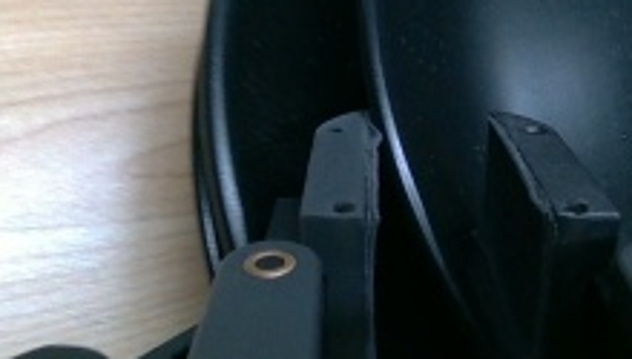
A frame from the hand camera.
Which of the surface at x=538, y=96 and the surface at x=150, y=285 is at the greater distance from the camera?
A. the surface at x=538, y=96
B. the surface at x=150, y=285
A. the surface at x=538, y=96
Would the surface at x=561, y=199 be farther from the viewpoint than the surface at x=173, y=104?
A. No
B. Yes
A. No
The surface at x=630, y=93 — depth?
A. 0.17 metres
B. 0.30 metres
A. 0.17 metres
